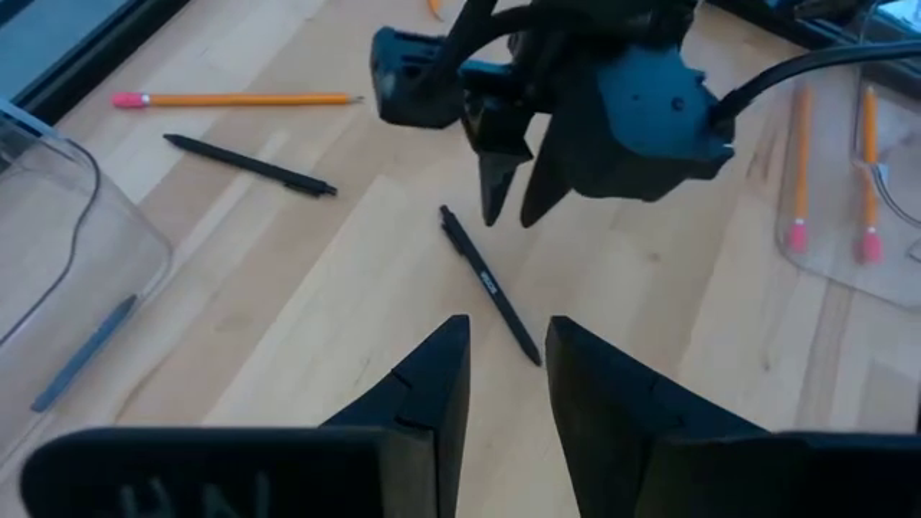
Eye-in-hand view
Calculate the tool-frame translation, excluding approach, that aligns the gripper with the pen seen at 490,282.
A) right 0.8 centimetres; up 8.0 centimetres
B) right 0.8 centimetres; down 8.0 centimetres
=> B
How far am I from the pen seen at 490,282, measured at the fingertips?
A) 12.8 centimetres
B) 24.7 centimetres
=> B
